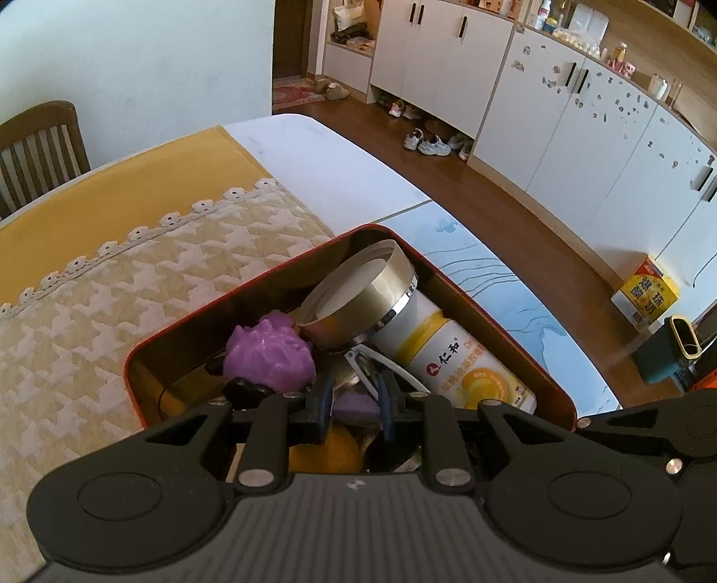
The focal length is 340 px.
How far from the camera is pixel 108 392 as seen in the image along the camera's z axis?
7.09 inches

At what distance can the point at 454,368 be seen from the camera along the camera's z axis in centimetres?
17.3

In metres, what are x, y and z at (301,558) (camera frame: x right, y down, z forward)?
(-0.008, 0.040, 0.040)

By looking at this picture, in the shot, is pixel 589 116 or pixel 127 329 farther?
pixel 589 116

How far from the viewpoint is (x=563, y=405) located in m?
0.155

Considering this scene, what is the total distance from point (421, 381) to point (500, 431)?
107mm

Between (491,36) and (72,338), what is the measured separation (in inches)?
79.64

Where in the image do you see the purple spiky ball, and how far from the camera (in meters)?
[269, 354], 0.162 meters

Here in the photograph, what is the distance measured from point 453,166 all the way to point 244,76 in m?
1.336

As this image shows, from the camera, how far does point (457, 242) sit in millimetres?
314

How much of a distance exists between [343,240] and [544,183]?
175.2 centimetres

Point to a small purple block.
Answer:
[356, 405]

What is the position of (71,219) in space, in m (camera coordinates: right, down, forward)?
(-0.313, -0.087, 0.264)

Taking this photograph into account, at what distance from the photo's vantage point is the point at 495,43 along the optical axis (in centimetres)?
127.6

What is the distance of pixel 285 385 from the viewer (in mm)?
161

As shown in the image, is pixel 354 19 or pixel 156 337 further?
pixel 354 19

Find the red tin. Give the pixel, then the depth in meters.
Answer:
(485, 326), 0.184 meters

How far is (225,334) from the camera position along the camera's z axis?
0.606 ft

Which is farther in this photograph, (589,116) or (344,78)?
(344,78)

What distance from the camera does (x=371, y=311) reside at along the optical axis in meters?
0.168
